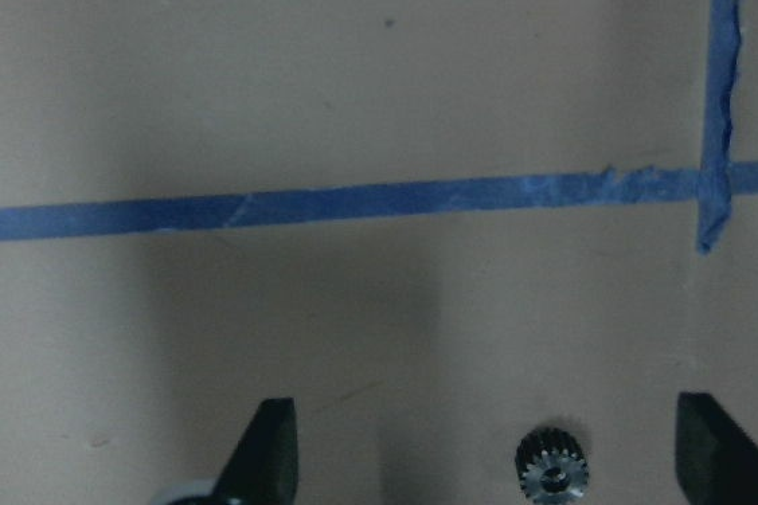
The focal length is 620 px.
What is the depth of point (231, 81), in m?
0.173
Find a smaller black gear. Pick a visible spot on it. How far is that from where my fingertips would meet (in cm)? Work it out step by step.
Where the fingertips would meet: at (482, 408), depth ≈ 16.0 cm
Smaller black gear: at (551, 461), depth ≈ 19.2 cm
Ahead = object depth - fingertip depth = 19.2 - 16.0 = 3.2 cm
Right of the fingertips ≈ 2.4 cm
Down from the fingertips ≈ 2.8 cm
Straight-line distance = √(ahead² + right² + down²) = √(3.2² + 2.4² + 2.8²) = 4.9 cm
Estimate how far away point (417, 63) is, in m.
0.173
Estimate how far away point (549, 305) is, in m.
0.190
